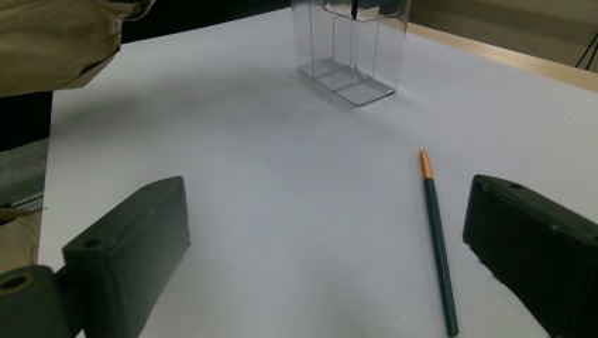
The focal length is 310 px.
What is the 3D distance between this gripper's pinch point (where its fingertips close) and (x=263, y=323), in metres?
0.094

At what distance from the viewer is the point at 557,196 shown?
21.0 cm

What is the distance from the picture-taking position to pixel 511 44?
1.188 meters

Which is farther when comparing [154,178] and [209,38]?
[209,38]

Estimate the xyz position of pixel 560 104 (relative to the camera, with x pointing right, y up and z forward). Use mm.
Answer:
(254, 62, 295)

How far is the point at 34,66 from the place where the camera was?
0.299 meters

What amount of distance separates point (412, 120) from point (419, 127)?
1.2cm

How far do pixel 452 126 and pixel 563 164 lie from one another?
0.086 metres

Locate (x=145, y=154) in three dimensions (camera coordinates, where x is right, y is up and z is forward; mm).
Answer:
(-142, 13, 285)

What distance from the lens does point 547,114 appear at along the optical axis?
0.285 m

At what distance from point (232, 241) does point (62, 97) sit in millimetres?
351

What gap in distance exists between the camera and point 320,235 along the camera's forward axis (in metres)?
0.201

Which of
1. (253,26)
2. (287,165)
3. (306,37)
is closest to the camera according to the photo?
(287,165)

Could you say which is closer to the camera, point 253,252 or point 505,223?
point 505,223

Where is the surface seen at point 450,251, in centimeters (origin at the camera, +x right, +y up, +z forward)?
(9.2, -5.0, 18.5)

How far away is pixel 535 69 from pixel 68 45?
21.59 inches

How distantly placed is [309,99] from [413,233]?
196 millimetres

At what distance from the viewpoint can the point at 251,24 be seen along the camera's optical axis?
57.0 centimetres

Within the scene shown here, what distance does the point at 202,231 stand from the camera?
0.211m

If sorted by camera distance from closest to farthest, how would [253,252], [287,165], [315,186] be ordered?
1. [253,252]
2. [315,186]
3. [287,165]

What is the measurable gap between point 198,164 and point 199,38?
0.354 meters

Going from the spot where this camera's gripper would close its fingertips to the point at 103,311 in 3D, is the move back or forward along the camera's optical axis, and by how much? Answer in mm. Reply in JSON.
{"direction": "back", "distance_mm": 55}

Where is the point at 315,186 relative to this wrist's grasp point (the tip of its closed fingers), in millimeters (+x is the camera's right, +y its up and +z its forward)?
(4, -7, 124)

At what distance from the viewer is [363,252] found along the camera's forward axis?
0.619ft

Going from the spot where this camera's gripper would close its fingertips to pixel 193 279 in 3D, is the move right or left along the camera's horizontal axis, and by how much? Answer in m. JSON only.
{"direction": "left", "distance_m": 0.072}

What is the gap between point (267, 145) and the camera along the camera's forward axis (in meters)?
0.281

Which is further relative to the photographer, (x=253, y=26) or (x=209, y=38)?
(x=253, y=26)
